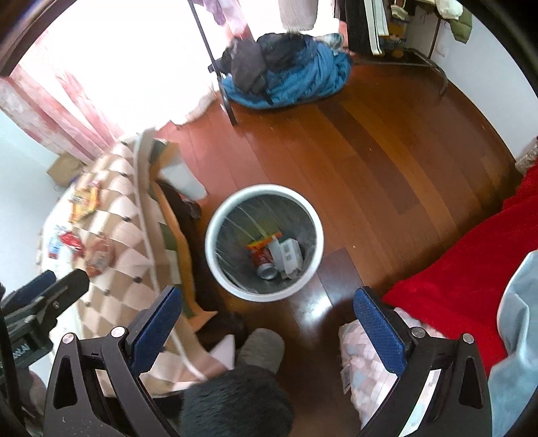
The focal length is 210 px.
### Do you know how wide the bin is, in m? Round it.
0.25 m.

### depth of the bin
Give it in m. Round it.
0.43 m.

